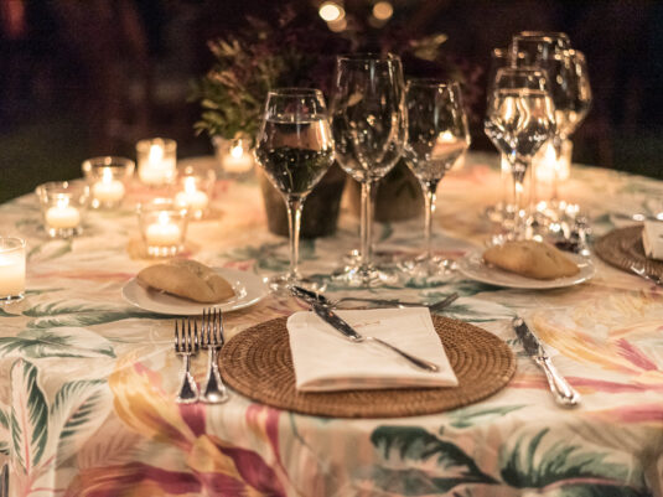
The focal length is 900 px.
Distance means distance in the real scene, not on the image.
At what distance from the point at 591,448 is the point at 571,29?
4.28m

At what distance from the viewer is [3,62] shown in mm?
5009

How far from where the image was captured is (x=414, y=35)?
1.88 meters

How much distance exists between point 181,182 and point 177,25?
311 centimetres

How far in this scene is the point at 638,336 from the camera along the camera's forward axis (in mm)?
1315

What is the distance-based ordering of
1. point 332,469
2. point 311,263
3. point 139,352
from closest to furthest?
point 332,469
point 139,352
point 311,263

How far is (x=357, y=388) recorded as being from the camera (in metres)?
1.09

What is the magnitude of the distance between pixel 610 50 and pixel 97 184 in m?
3.50

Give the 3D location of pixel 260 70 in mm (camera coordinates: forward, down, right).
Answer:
(1781, -352, -139)

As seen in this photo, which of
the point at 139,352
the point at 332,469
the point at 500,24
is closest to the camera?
the point at 332,469

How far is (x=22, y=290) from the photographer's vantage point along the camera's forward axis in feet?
4.80

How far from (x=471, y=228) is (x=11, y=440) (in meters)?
1.12

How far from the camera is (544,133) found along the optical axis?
5.60 feet

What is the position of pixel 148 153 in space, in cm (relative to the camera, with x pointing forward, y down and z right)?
(234, -25, -48)

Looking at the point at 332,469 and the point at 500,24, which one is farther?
the point at 500,24

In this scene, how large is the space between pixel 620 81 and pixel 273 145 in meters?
4.19

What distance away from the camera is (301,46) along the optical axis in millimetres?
1782

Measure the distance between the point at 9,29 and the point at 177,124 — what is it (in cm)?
104

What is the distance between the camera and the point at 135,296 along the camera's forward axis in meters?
1.41

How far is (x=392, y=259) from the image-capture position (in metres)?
1.75

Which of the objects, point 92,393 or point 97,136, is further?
point 97,136

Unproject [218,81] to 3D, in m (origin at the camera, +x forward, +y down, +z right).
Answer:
(1.83, -0.34, -0.23)

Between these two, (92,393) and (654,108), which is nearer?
(92,393)
